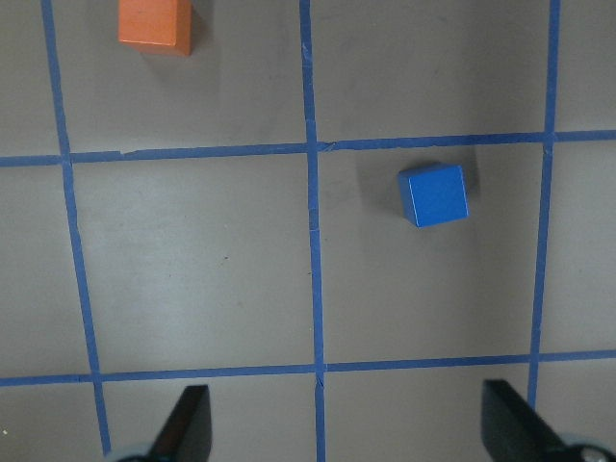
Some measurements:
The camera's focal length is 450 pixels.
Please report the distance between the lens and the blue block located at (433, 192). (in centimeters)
40.7 centimeters
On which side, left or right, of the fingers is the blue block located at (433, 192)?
right
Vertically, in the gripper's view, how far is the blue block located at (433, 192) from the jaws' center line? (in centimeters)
6.5 centimeters up
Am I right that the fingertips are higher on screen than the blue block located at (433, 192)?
no
